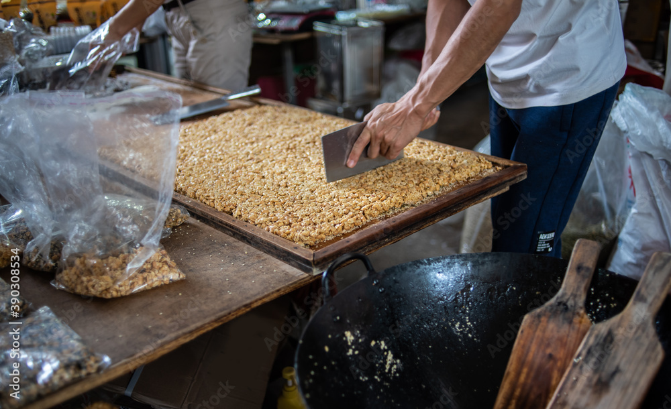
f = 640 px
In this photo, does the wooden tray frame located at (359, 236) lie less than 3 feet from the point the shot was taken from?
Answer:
No.
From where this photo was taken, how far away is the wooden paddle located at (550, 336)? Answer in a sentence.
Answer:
In this image, the depth of the wooden paddle located at (550, 336) is roughly 3.6 feet.
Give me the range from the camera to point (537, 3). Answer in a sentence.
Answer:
The picture puts point (537, 3) at a depth of 4.6 feet.
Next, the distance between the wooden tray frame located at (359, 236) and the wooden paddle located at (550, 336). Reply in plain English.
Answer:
Straight-line distance, the wooden tray frame located at (359, 236) to the wooden paddle located at (550, 336): 1.3 feet.
